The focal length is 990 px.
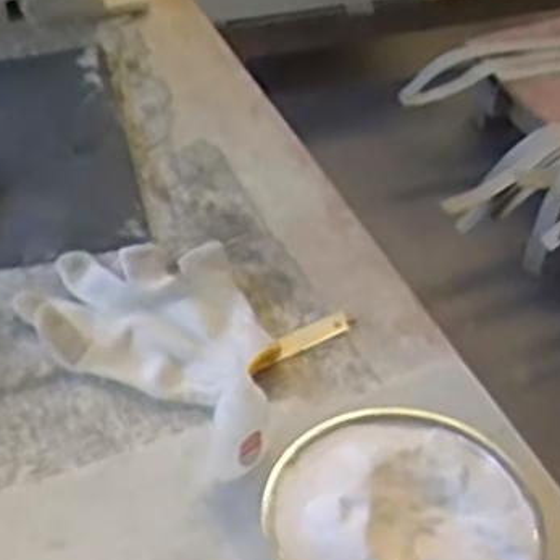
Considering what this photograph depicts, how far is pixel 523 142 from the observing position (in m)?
2.064

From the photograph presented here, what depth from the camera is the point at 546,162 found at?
1.985 m

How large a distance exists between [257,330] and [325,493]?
168mm

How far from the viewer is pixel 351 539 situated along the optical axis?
20.28 inches

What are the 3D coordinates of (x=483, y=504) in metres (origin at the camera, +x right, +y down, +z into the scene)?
(0.114, 0.126, 0.548)

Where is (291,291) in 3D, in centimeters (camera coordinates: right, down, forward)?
(0.8, 0.9, 74.0)

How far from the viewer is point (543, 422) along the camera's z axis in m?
1.782

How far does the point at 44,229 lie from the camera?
2.521ft

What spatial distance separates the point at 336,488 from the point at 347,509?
1.7 centimetres

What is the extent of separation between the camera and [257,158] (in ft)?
2.787

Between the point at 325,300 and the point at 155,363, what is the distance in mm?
143

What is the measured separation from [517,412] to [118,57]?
3.773 feet

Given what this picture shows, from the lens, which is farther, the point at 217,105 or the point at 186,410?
the point at 217,105

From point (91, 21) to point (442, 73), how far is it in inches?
51.23

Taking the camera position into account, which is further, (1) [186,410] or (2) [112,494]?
(1) [186,410]

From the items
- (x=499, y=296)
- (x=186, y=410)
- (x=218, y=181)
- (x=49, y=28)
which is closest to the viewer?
(x=186, y=410)

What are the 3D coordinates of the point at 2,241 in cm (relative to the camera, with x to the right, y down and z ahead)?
(-21.4, -3.0, 76.1)

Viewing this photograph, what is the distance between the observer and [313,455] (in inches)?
22.50

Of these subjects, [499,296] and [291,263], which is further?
[499,296]

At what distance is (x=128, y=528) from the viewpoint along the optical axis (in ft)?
1.776

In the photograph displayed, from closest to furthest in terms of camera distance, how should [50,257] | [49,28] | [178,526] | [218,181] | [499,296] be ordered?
[178,526], [50,257], [218,181], [49,28], [499,296]

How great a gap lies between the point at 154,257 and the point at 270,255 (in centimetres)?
9.4

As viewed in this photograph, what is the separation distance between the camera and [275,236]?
0.778 metres
